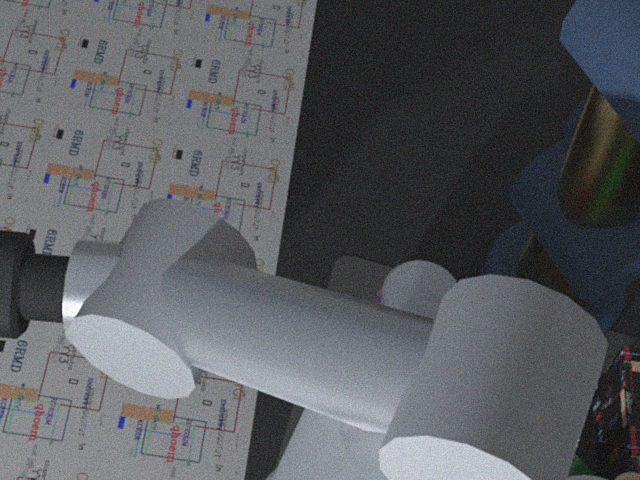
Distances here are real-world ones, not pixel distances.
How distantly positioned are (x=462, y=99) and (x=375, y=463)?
1.948 feet

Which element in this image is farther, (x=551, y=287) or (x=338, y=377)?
(x=551, y=287)

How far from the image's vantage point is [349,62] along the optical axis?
1324mm

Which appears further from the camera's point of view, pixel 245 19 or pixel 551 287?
pixel 245 19

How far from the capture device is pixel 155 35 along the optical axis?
88.09 inches

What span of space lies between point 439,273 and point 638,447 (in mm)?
216

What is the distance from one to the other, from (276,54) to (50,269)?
4.354 ft

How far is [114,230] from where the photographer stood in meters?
2.017

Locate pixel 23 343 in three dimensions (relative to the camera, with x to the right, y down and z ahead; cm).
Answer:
(-44.0, 15.4, 189.3)

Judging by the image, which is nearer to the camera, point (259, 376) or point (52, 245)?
point (259, 376)

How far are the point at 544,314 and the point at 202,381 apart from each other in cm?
121.0

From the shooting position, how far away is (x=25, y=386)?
73.13 inches

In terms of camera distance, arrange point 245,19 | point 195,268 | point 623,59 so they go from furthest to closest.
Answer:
point 245,19 → point 195,268 → point 623,59

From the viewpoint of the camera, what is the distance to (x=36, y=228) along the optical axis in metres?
2.000

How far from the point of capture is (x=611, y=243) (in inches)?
40.40

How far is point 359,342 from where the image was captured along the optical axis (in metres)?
0.798

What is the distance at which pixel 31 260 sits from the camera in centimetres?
98.5

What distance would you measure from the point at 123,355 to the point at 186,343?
0.240ft

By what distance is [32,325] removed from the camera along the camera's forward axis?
191.0 centimetres

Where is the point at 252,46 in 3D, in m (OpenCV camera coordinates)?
(-0.119, -0.342, 2.254)

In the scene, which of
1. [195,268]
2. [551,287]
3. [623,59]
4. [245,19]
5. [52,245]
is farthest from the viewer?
[245,19]

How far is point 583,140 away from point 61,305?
417 mm

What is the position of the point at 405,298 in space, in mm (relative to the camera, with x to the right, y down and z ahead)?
(71, 49, 1064)
